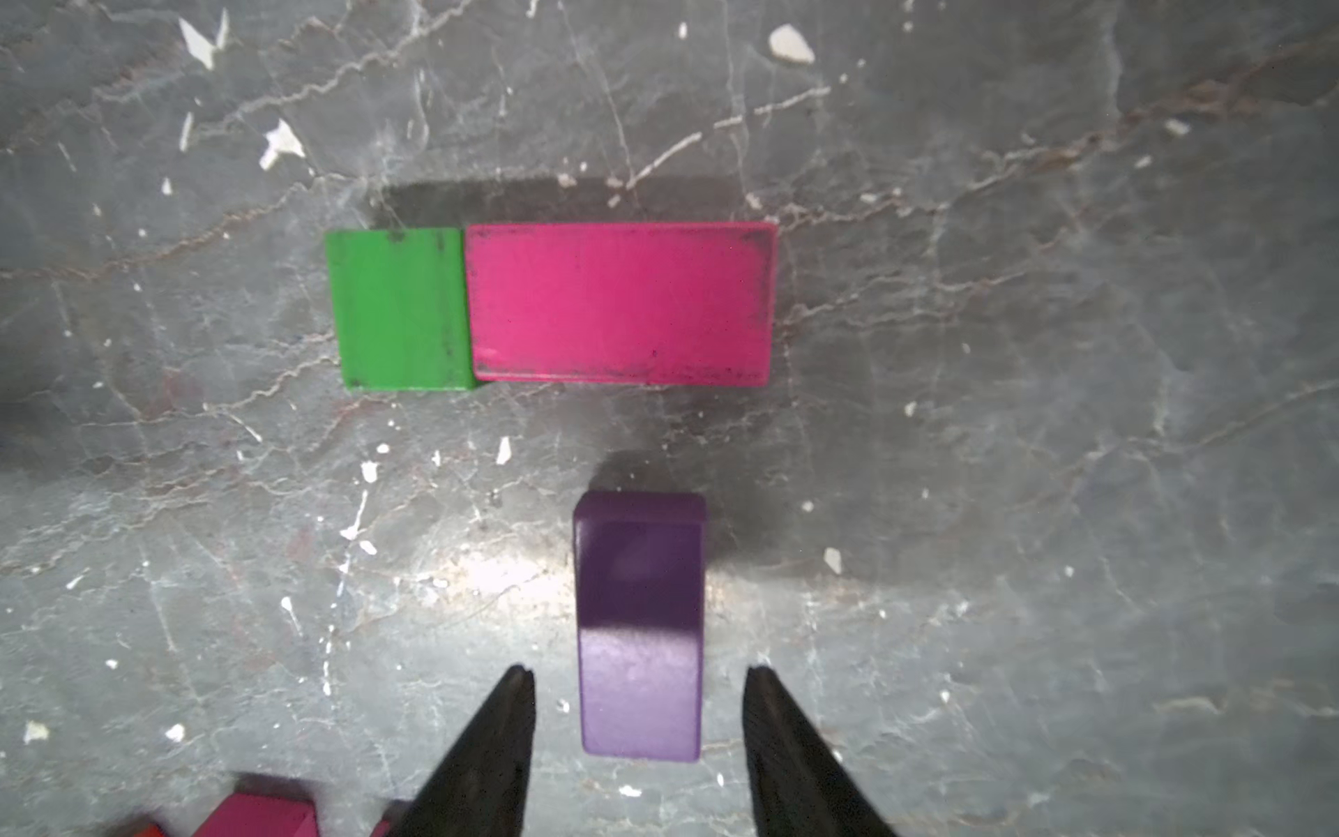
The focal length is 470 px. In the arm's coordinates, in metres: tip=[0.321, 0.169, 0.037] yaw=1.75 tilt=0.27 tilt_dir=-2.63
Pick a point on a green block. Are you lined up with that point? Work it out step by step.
Green block: pixel (397, 271)
Going straight down, the gripper lands at: (651, 657)
Error right in the picture ~ -0.052 m
Error up in the picture ~ 0.077 m
Picture right, in the arm's axes = (cos(yaw), sin(yaw)) = (cos(1.75), sin(1.75)) = (-0.178, 0.984)
Picture up, in the arm's axes = (-sin(yaw), cos(yaw)) = (-0.984, -0.178)
Move = error right * picture right + error up * picture up = -0.052 * (-0.178, 0.984) + 0.077 * (-0.984, -0.178) = (-0.067, -0.065) m
Goal = tip + move = (0.321, 0.169) + (-0.067, -0.065) = (0.254, 0.104) m
Length of the move = sqrt((-0.067)**2 + (-0.065)**2) = 0.093 m
Lined up (within 0.02 m)? 0.093 >= 0.02, so no
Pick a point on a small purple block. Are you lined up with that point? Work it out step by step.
Small purple block: pixel (639, 536)
Going straight down, the gripper lands at: (651, 657)
Error right in the picture ~ -0.003 m
Error up in the picture ~ 0.027 m
Picture right, in the arm's axes = (cos(yaw), sin(yaw)) = (cos(1.75), sin(1.75)) = (-0.178, 0.984)
Picture up, in the arm's axes = (-sin(yaw), cos(yaw)) = (-0.984, -0.178)
Move = error right * picture right + error up * picture up = -0.003 * (-0.178, 0.984) + 0.027 * (-0.984, -0.178) = (-0.026, -0.008) m
Goal = tip + move = (0.321, 0.169) + (-0.026, -0.008) = (0.295, 0.161) m
Length of the move = sqrt((-0.026)**2 + (-0.008)**2) = 0.027 m
Lined up (within 0.02 m)? 0.027 >= 0.02, so no
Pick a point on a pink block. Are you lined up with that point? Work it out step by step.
Pink block: pixel (616, 303)
Going straight down, the gripper lands at: (651, 657)
Error right in the picture ~ -0.009 m
Error up in the picture ~ 0.071 m
Picture right, in the arm's axes = (cos(yaw), sin(yaw)) = (cos(1.75), sin(1.75)) = (-0.178, 0.984)
Picture up, in the arm's axes = (-sin(yaw), cos(yaw)) = (-0.984, -0.178)
Move = error right * picture right + error up * picture up = -0.009 * (-0.178, 0.984) + 0.071 * (-0.984, -0.178) = (-0.068, -0.021) m
Goal = tip + move = (0.321, 0.169) + (-0.068, -0.021) = (0.253, 0.148) m
Length of the move = sqrt((-0.068)**2 + (-0.021)**2) = 0.071 m
Lined up (within 0.02 m)? 0.071 >= 0.02, so no
